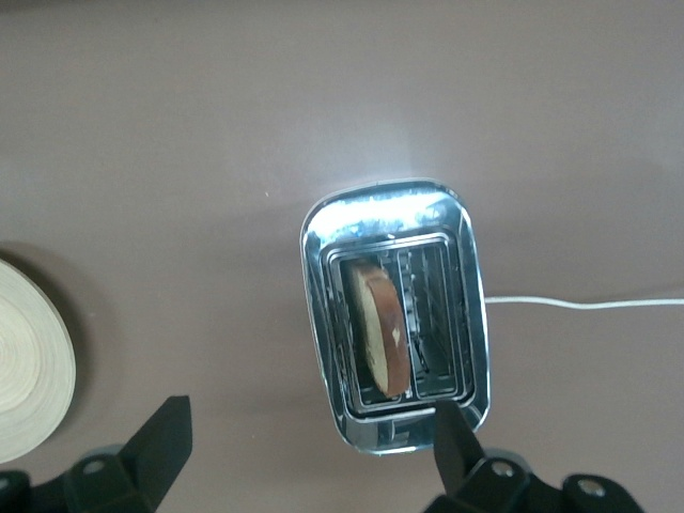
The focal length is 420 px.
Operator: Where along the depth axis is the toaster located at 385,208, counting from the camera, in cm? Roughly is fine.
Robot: It's about 35 cm away.
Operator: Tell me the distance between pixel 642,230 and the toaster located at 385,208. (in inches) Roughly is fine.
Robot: approx 16 in
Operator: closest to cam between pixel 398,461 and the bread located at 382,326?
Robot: the bread located at 382,326
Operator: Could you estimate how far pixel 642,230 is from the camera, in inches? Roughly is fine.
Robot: 21 in, roughly.
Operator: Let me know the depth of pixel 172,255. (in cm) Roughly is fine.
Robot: The camera is 55 cm from pixel 172,255.
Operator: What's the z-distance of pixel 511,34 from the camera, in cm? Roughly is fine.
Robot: Pixel 511,34 sits about 50 cm away.
